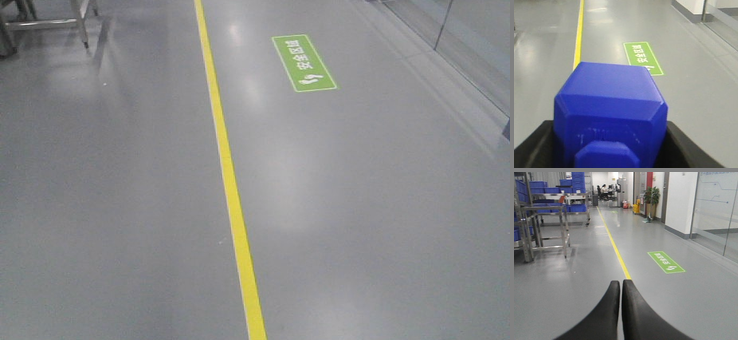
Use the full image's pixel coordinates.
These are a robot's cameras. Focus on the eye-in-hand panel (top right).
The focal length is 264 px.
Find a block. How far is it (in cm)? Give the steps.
Pixel: (609, 99)
Edge pixels: (553, 129), (664, 138)
Size in the image = sqrt((664 - 553)^2 + (138 - 129)^2) = 111 px
Real size ≈ 4.5 cm
Depth = focal length * real size / size in the image = 264 * 4.5 / 111 = 10.7 cm
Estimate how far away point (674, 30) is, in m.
3.196
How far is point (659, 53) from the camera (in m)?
2.607
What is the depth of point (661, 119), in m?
0.107
